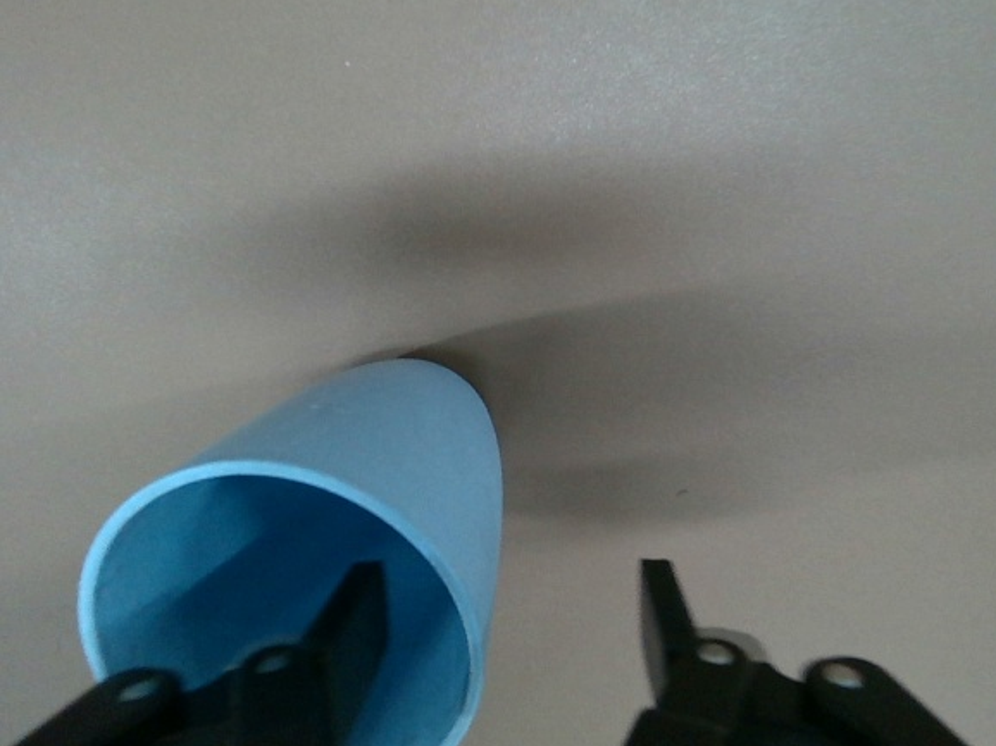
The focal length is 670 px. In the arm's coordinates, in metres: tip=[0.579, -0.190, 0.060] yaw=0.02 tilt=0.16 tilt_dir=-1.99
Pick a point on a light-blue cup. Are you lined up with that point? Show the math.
Light-blue cup: at (376, 466)
Spot straight below the gripper: (511, 589)
Offset right in the picture ≈ -0.024 m
Offset up in the picture ≈ 0.042 m
Picture right, in the arm's axes = (cos(yaw), sin(yaw)) = (cos(0.02), sin(0.02)) = (1.000, 0.020)
Picture up, in the arm's axes = (-sin(yaw), cos(yaw)) = (-0.020, 1.000)
Move = offset right · picture right + offset up · picture up = -0.024 · (1.000, 0.020) + 0.042 · (-0.020, 1.000) = (-0.025, 0.042) m
New position = tip + move = (0.579, -0.190) + (-0.025, 0.042) = (0.554, -0.148) m
Length of the move = √((-0.025)² + 0.042²) = 0.049 m
Lined up (within 0.02 m)? 0.049 ≥ 0.02, so no
